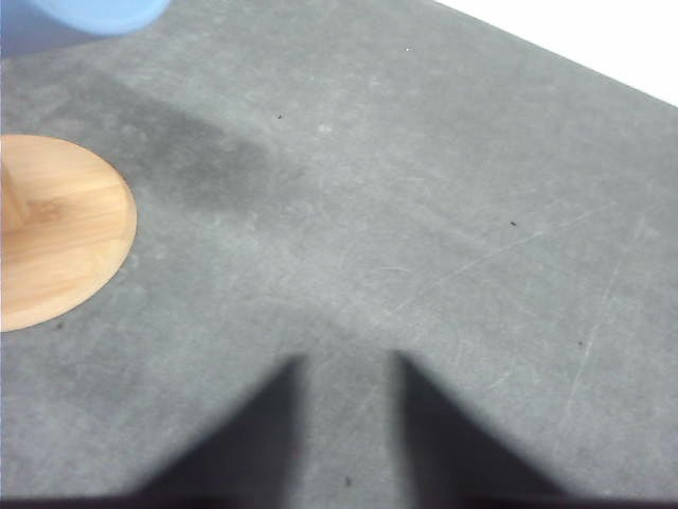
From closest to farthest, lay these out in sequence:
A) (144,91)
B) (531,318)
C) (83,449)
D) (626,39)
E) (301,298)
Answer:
(83,449)
(301,298)
(531,318)
(144,91)
(626,39)

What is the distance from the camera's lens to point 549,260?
15.80 inches

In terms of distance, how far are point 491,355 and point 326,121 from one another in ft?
0.805

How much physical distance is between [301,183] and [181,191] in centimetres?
9.2

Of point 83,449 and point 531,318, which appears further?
point 531,318

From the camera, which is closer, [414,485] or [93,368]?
[414,485]

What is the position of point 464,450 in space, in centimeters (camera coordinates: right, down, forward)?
(1.9, 3.2, 7.9)

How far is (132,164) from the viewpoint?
364 millimetres

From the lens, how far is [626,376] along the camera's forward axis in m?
0.356

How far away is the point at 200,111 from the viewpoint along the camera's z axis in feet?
1.339

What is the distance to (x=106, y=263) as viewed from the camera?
0.307 meters

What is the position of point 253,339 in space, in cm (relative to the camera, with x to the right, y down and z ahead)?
(-6.1, 5.6, 31.1)

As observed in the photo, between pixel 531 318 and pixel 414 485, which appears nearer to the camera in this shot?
pixel 414 485

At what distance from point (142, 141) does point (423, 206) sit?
0.759ft

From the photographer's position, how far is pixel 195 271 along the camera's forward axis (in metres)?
0.328

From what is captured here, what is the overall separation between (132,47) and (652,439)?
0.522m

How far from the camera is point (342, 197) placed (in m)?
0.390

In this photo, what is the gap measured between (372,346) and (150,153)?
22.6 centimetres

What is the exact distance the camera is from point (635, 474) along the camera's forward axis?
1.042ft

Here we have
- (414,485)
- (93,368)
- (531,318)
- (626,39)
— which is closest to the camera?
(414,485)

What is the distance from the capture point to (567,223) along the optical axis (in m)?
0.429

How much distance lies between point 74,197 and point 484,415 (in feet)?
1.016

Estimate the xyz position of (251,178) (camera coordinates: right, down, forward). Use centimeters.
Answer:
(-7.7, -5.9, 38.2)
